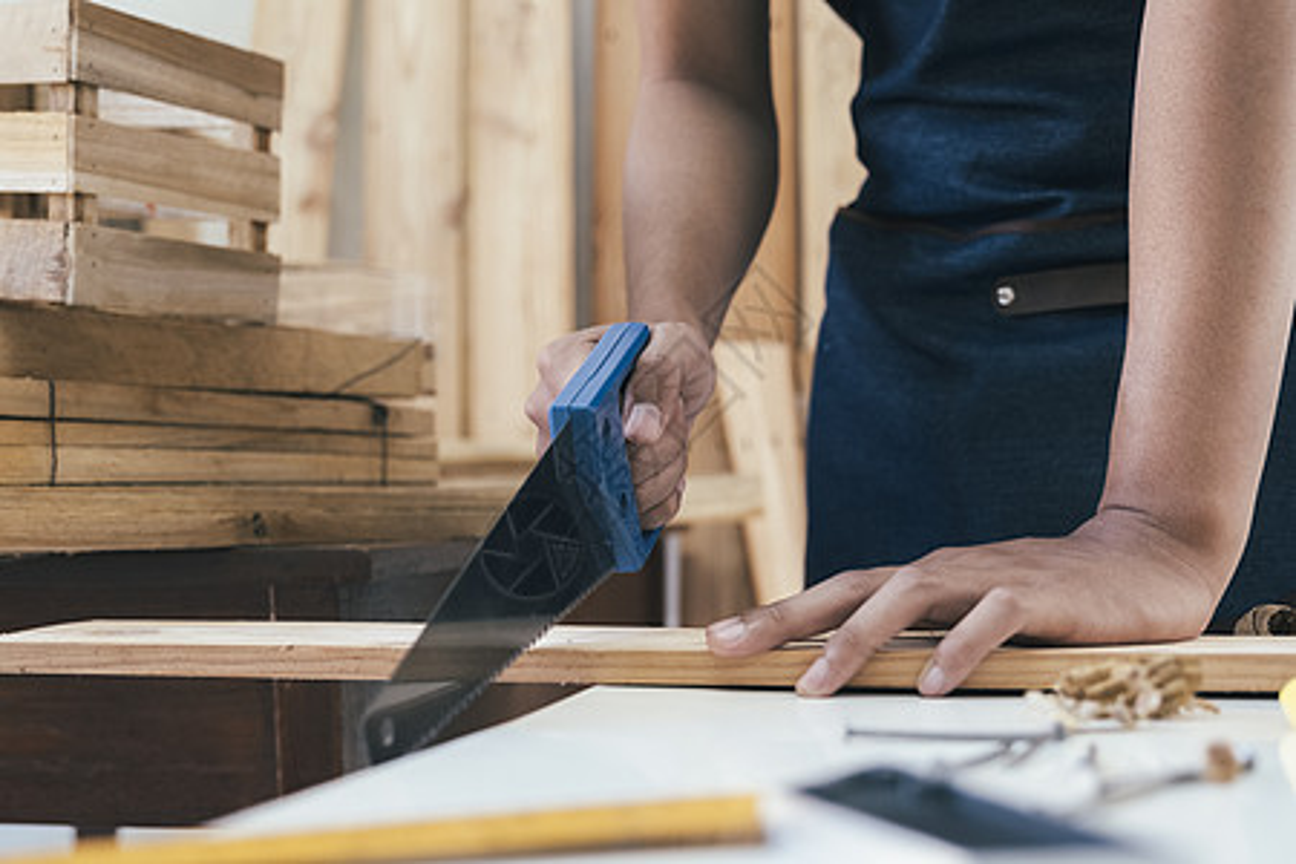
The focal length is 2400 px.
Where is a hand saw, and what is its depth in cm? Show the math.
Pixel: (525, 560)
Endpoints: (375, 761), (646, 329)
Span in the image = sqrt((646 - 375)**2 + (761 - 329)**2) = 510 px
Actual span ~ 25.0 cm
Depth = focal length * actual span / span in the image = 2400 * 25.0 / 510 = 117.6 cm
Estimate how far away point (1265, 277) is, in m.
1.21
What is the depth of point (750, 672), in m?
1.16
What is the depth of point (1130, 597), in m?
1.17
